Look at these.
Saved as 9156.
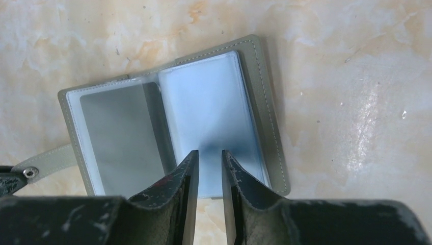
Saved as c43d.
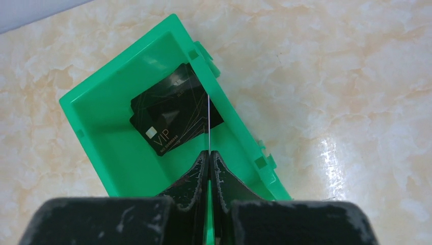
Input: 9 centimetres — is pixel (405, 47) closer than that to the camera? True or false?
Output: false
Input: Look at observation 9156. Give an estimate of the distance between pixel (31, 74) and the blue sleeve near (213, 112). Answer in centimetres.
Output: 19.3 centimetres
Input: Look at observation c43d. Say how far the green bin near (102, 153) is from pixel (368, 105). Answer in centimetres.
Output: 24.2 centimetres
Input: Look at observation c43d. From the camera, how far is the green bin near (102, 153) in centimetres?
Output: 17.8 centimetres
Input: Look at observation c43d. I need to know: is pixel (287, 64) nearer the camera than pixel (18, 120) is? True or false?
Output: true
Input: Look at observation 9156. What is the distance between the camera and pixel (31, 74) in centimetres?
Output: 21.1 centimetres
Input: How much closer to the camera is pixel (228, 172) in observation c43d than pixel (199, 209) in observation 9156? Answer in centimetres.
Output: 7.3 centimetres
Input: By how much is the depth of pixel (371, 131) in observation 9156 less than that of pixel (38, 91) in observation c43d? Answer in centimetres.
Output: 15.2 centimetres
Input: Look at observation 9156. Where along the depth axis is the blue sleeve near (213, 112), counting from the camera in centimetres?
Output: 14.8 centimetres
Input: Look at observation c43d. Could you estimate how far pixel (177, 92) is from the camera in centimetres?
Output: 22.2 centimetres
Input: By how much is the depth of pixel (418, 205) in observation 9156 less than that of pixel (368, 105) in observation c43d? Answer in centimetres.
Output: 8.3 centimetres
